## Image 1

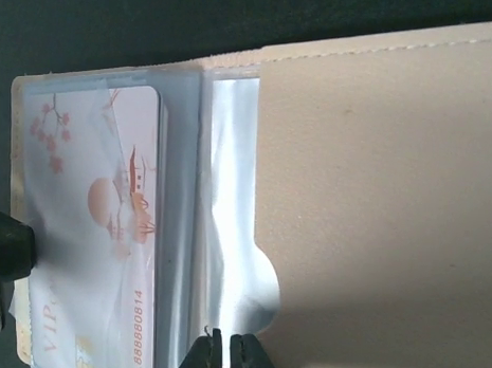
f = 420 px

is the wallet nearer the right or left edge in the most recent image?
right
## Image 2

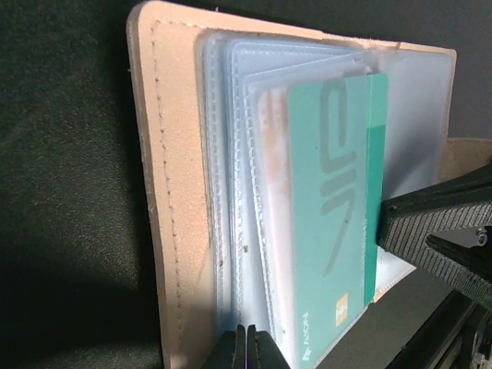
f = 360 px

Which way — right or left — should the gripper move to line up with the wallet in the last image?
left
